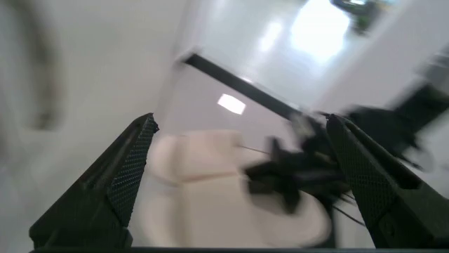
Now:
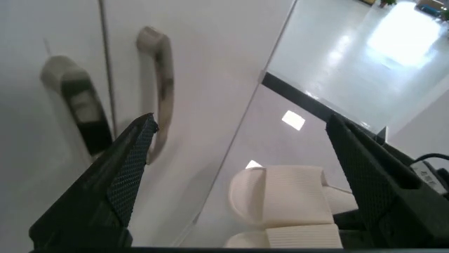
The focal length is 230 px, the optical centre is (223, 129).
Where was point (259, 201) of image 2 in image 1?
[184, 170]
